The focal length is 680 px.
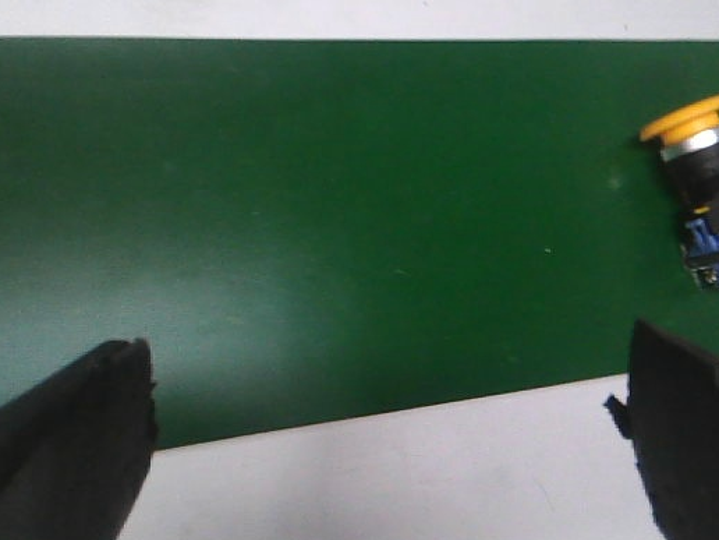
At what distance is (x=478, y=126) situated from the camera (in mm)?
292

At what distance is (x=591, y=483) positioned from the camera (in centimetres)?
32.4

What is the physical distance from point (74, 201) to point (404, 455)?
174 mm

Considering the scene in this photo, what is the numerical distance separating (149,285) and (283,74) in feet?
0.33

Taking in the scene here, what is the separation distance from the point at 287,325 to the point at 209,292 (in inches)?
1.20

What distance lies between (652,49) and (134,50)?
236 mm

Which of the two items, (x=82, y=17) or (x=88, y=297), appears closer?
(x=88, y=297)

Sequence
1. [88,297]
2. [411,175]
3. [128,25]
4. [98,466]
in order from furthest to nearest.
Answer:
[128,25]
[411,175]
[88,297]
[98,466]

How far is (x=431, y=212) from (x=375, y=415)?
8.3cm

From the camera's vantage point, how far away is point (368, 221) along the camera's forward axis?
0.885ft

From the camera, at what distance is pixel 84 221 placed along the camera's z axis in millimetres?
244

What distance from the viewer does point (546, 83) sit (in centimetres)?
30.5

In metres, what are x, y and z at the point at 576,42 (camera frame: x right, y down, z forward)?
(0.102, -0.107, 0.313)

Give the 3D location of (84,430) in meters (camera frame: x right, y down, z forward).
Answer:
(-0.032, 0.019, 0.084)

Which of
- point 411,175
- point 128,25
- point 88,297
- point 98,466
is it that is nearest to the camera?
point 98,466

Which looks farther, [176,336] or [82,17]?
[82,17]

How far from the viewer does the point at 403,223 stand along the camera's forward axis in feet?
0.90

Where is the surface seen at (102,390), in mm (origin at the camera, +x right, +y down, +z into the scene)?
(-32, 15, 87)

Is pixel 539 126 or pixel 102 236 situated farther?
pixel 539 126

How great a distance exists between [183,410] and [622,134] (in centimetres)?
22.1

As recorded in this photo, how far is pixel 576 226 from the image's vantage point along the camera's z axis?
0.29 m

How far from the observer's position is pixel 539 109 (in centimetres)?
30.1

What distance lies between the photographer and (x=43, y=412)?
7.8cm
